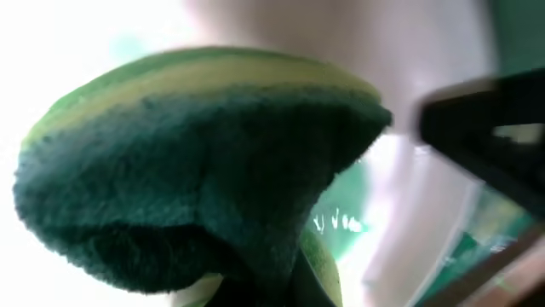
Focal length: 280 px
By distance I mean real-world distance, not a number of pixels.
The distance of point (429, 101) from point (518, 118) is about 0.025 m.
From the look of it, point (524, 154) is 0.087 m from the camera.
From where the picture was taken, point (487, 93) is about 0.082 m away.
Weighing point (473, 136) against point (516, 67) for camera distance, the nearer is point (473, 136).
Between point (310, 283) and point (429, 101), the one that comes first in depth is point (310, 283).
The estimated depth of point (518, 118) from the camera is 0.080 m.
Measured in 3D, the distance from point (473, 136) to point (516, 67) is 0.069 m.
